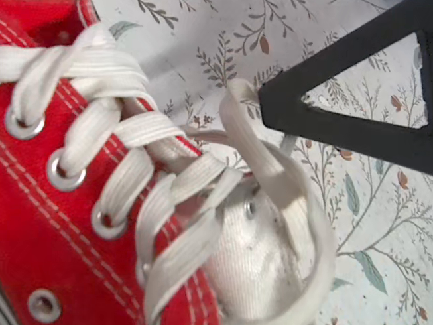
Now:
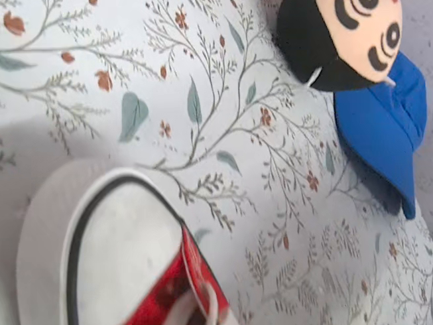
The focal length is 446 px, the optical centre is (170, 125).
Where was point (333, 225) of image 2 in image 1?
[343, 32]
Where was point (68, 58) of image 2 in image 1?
out of view
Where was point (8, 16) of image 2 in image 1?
out of view
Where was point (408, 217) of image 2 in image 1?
out of view
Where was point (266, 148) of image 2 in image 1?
out of view
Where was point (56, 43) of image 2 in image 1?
out of view
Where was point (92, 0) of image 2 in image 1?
out of view
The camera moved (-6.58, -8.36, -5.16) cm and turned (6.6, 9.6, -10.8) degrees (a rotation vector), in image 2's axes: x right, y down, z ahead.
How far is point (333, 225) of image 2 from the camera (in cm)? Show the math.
In image 1: (343, 32)
Lens distortion: small, but non-square pixels can throw off triangulation
Estimated depth ≈ 37.3 cm
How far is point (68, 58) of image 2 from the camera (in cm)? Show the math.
In image 1: out of view, so can't triangulate
Estimated depth ≈ 22.5 cm
